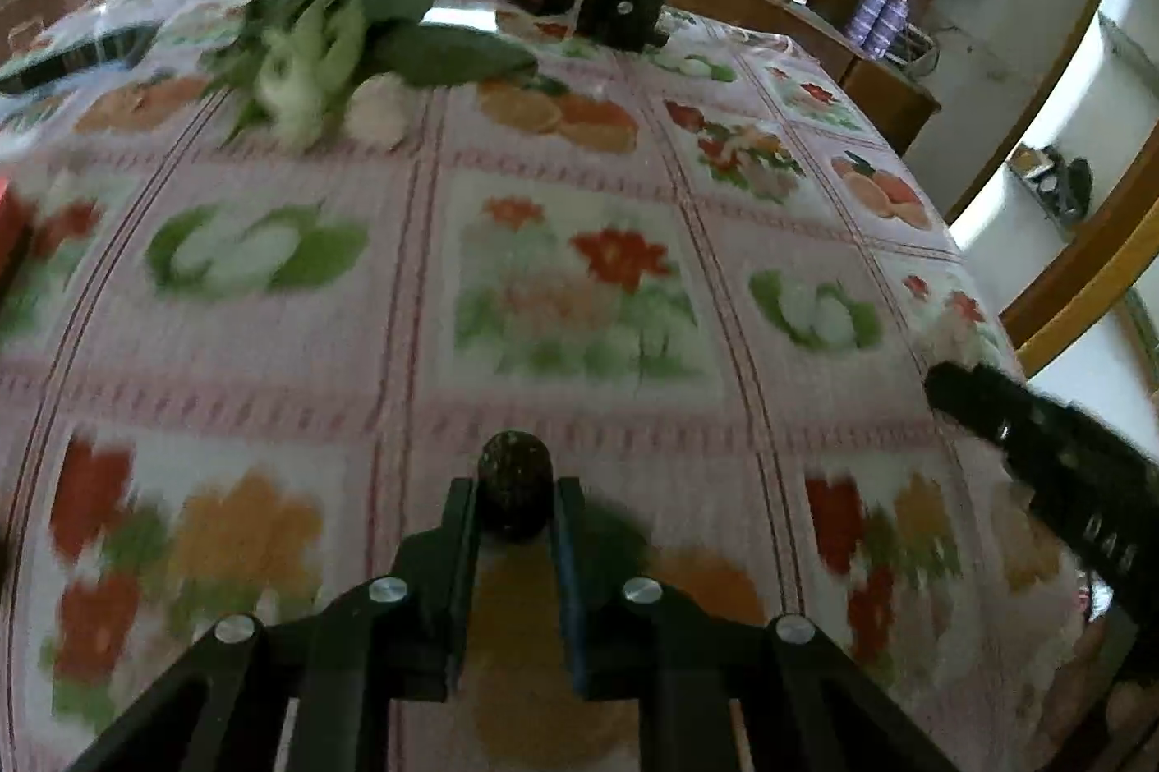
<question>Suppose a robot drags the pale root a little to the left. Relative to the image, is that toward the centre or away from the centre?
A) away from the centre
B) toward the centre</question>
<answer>A) away from the centre</answer>
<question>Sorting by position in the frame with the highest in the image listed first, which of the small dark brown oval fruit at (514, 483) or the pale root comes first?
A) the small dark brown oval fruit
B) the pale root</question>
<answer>B) the pale root</answer>
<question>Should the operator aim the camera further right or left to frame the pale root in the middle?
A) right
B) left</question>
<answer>B) left</answer>
